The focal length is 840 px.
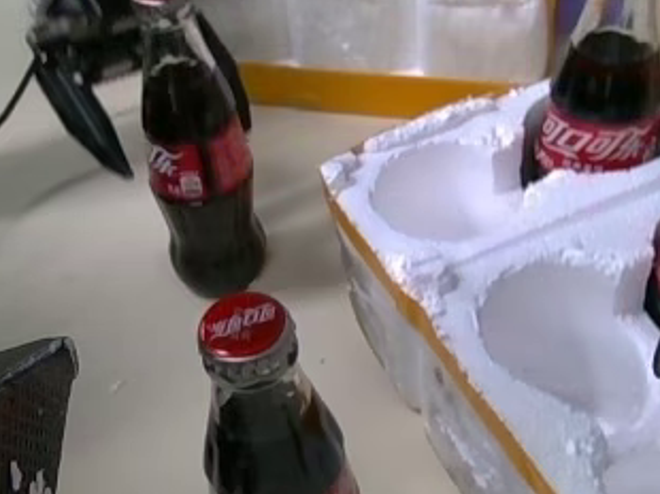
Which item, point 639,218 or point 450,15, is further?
point 450,15

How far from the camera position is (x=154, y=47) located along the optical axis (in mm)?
386

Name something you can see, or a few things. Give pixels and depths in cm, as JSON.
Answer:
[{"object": "crate", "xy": [571, 446], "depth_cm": 28.5}]

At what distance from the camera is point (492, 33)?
523 mm

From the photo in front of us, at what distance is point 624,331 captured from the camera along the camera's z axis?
34.3 cm

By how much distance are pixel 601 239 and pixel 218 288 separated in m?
0.205

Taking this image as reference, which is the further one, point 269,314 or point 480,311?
point 480,311

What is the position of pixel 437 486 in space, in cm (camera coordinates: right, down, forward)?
(4.8, 10.8, 37.5)

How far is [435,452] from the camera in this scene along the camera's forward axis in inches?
14.99

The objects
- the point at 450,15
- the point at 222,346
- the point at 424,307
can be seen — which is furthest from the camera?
the point at 450,15

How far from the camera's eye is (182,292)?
47.1 cm

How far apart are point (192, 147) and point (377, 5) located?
186 millimetres

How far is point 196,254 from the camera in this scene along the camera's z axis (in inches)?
17.63

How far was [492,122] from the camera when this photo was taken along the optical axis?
0.413m

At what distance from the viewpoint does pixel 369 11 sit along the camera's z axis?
530 mm

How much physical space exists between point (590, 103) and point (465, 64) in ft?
0.584

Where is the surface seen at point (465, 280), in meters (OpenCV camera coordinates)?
(0.053, 0.014, 0.343)

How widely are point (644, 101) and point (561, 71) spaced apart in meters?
0.037
